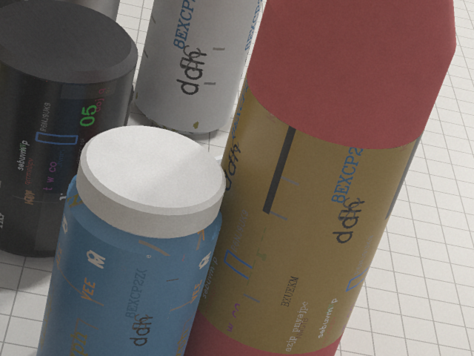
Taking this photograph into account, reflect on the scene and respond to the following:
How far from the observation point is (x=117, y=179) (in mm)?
427

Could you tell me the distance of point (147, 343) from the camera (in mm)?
455

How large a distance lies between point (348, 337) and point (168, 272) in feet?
0.535

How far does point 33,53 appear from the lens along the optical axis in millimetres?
503

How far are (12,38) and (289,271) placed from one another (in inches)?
6.64

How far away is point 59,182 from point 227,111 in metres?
0.180

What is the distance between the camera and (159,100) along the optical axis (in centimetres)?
66.9

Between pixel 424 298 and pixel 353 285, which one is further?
pixel 424 298

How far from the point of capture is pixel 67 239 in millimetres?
443

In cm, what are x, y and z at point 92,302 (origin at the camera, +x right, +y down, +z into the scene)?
(-5.7, 5.0, 44.4)

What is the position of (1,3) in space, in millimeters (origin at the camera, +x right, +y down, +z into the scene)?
(-152, -113, 720)

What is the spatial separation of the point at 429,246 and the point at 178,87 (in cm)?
17.4

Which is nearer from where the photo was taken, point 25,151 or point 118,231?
point 118,231

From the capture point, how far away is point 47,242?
55.0 cm

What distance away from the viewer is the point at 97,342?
45.3 cm

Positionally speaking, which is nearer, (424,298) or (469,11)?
(424,298)

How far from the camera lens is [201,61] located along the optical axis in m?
0.648
